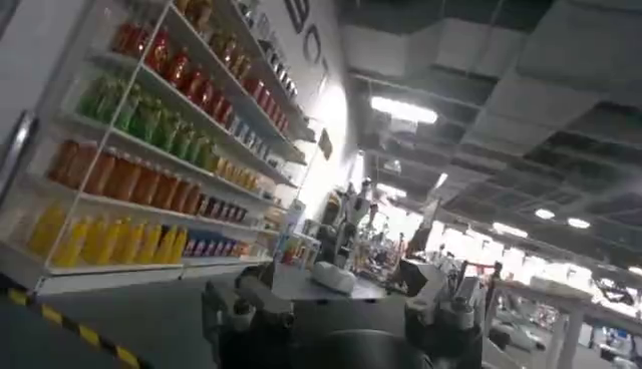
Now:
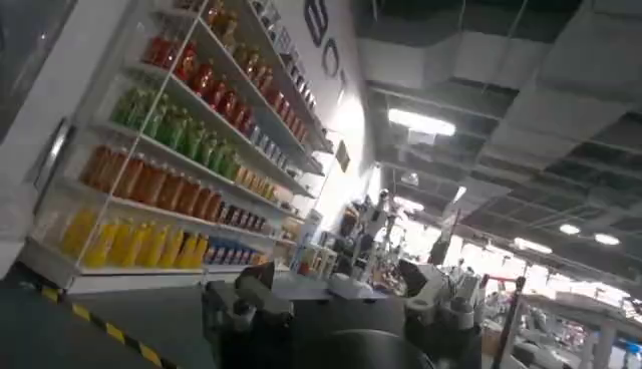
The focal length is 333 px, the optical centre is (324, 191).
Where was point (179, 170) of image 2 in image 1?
[154, 164]
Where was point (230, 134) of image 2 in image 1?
[208, 125]
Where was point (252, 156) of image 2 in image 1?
[231, 147]
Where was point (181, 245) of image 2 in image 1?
[159, 240]
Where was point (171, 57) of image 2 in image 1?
[141, 45]
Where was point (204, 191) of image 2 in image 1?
[181, 183]
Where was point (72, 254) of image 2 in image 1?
[41, 254]
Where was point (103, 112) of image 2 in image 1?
[69, 104]
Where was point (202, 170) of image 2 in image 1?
[179, 163]
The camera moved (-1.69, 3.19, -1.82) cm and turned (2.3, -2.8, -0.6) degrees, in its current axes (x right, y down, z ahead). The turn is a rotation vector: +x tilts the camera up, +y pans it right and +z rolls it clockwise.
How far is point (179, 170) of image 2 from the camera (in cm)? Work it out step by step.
In image 1: (154, 164)
Lens distortion: small
With the camera's turn undone = (154, 164) rotated by (-2.3, 2.8, 0.6) degrees = (175, 176)
Parallax in y = 176 - 170 = 6 px, too small to triangulate
Depth by eye ~ 198.6 cm
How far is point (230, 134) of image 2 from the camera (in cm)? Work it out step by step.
In image 1: (208, 125)
Lens distortion: small
With the camera's turn undone = (208, 125) rotated by (-2.3, 2.8, 0.6) degrees = (227, 139)
Parallax in y = 139 - 134 = 5 px, too small to triangulate
Depth by eye ~ 226.4 cm
